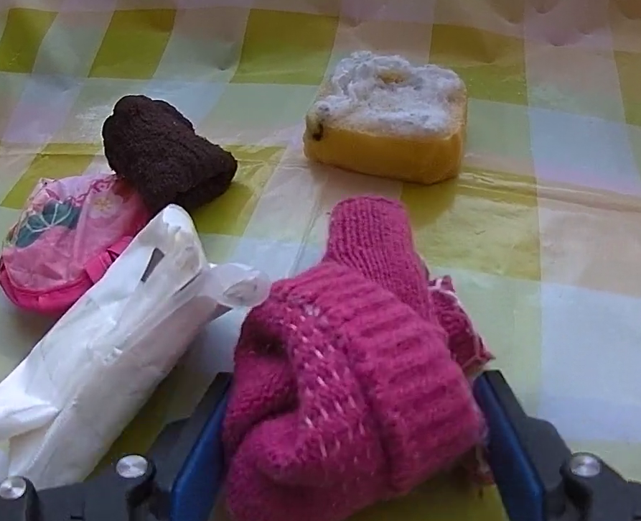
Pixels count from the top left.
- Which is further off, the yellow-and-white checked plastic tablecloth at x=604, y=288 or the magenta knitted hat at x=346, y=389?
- The yellow-and-white checked plastic tablecloth is further.
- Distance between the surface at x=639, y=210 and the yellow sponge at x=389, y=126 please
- The distance is about 115 mm.
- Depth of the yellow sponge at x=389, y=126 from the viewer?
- Around 160 mm.
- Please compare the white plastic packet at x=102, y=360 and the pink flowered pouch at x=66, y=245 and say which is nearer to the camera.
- The white plastic packet is the nearer one.
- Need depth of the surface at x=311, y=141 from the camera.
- Close to 175 mm.
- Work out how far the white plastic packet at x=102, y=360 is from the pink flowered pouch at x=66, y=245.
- ~74 mm
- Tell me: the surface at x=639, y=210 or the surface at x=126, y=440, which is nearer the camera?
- The surface at x=126, y=440.
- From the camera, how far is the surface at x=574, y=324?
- The depth is 128 mm.
